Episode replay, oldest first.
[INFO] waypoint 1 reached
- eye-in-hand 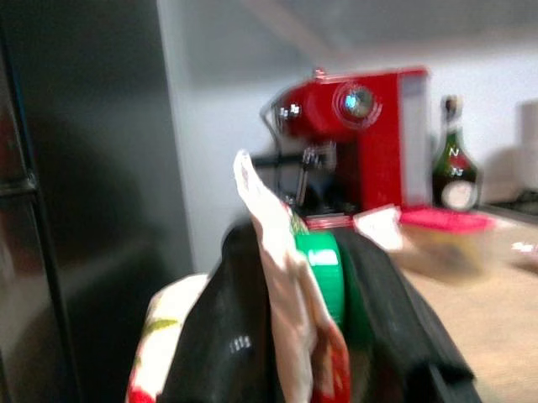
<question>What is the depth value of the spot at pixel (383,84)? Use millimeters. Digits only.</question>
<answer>552</answer>
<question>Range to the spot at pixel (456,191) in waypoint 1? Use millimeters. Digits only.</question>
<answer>686</answer>
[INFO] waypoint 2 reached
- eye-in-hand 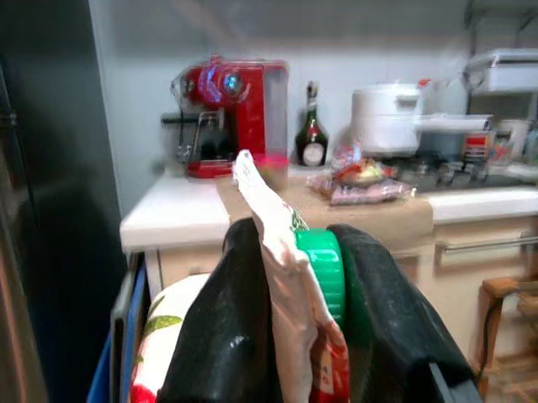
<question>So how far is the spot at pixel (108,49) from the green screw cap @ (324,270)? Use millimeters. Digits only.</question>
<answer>1037</answer>
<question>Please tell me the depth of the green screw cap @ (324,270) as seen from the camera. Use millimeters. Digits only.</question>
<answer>71</answer>
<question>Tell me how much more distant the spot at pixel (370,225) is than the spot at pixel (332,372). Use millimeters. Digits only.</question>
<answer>481</answer>
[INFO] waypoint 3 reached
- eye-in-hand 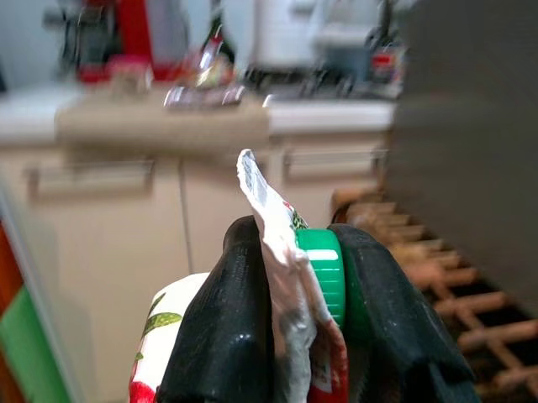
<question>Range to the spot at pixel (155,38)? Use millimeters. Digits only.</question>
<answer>821</answer>
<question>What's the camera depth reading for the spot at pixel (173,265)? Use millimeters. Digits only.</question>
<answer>699</answer>
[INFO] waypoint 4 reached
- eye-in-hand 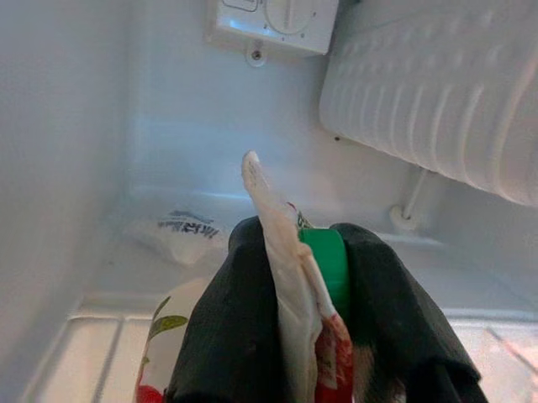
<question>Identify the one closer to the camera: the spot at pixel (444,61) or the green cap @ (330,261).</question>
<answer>green cap @ (330,261)</answer>
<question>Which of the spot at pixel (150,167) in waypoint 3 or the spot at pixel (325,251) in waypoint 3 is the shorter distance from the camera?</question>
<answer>spot at pixel (325,251) in waypoint 3</answer>
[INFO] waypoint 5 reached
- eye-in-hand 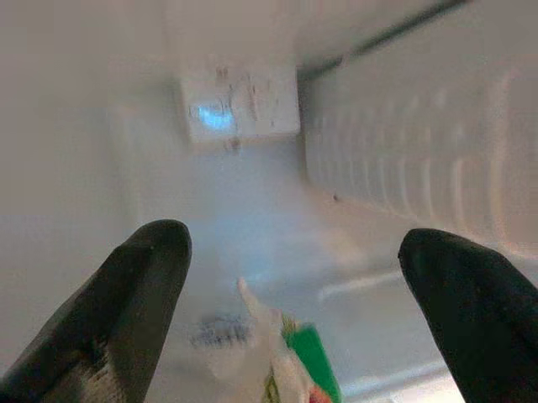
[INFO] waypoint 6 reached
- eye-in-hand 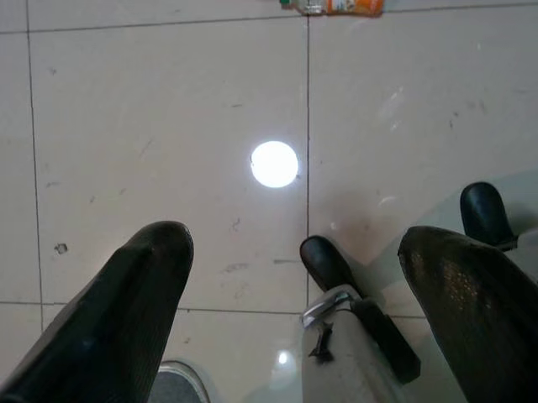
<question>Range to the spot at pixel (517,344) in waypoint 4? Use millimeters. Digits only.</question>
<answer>218</answer>
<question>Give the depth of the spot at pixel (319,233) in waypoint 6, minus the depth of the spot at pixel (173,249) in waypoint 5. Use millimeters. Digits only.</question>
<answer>578</answer>
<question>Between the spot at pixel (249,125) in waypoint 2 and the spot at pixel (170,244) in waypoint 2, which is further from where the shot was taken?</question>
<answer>spot at pixel (249,125) in waypoint 2</answer>
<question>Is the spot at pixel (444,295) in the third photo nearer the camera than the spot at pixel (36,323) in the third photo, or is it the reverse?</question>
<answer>spot at pixel (444,295) in the third photo</answer>
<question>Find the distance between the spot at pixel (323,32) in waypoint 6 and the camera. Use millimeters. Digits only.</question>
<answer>634</answer>
